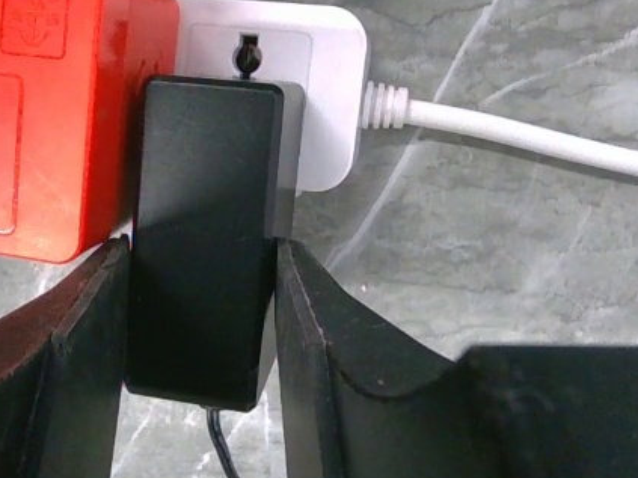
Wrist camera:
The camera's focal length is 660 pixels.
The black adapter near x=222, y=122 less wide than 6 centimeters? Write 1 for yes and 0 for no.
1
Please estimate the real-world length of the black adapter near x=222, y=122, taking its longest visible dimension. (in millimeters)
69 millimeters
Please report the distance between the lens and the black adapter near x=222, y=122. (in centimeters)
13.5 centimeters
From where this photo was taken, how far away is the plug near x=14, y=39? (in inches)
4.8 inches
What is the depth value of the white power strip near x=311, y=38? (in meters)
0.172 meters
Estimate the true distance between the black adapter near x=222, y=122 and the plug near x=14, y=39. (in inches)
1.7 inches
